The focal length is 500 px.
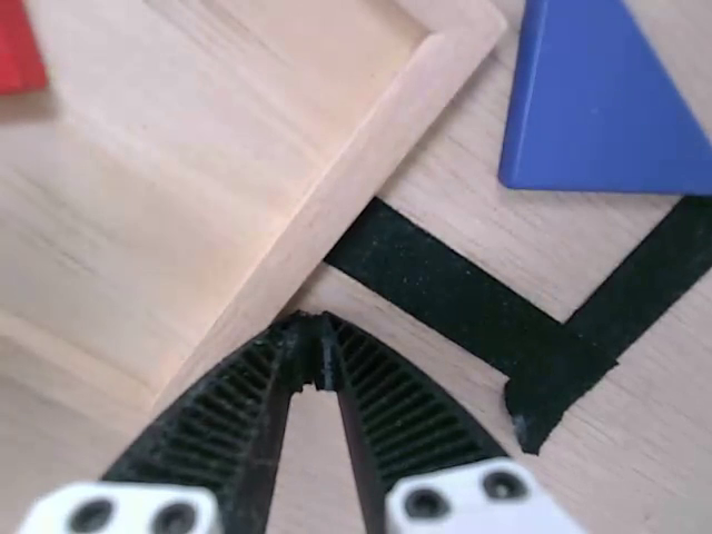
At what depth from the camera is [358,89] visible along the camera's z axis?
0.10m

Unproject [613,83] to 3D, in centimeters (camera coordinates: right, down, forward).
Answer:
(4.8, -3.2, 9.3)

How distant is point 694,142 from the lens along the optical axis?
0.10m

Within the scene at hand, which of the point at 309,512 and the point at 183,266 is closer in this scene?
the point at 183,266

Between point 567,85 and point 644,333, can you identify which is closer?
point 567,85

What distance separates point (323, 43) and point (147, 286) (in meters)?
0.07

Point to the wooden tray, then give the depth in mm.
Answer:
[366,144], 105 mm

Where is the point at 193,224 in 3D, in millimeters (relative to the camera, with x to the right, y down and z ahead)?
(-34, -8, 111)

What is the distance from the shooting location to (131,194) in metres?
0.11

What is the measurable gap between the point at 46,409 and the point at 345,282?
3.33 inches

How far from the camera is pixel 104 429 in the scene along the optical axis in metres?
0.13

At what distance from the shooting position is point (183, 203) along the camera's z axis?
10.9cm

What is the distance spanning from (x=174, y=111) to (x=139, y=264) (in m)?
0.04

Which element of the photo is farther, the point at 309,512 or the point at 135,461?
the point at 309,512

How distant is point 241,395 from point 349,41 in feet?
0.23

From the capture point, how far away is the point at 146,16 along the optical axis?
3.72 inches

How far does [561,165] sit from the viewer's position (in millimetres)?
99

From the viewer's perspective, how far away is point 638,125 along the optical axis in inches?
3.77
